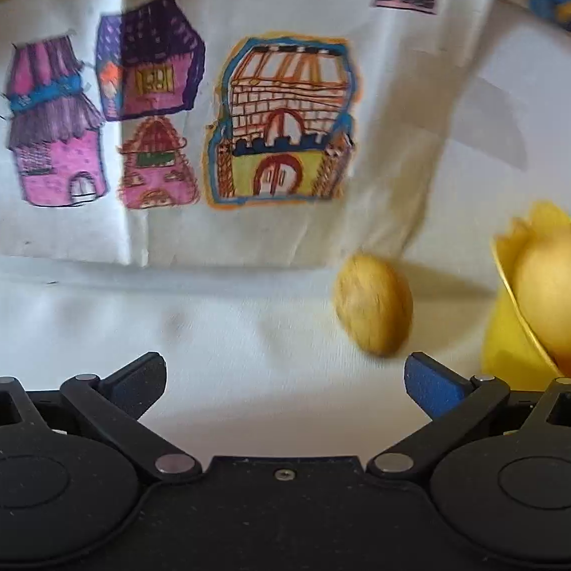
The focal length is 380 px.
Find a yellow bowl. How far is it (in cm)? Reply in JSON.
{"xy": [506, 346], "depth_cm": 18.6}
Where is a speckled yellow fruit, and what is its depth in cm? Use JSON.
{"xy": [373, 303], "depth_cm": 23.4}
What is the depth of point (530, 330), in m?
0.145
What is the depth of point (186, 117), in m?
0.187
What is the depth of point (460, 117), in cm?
20.2
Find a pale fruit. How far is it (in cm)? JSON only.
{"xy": [566, 296], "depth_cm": 12.9}
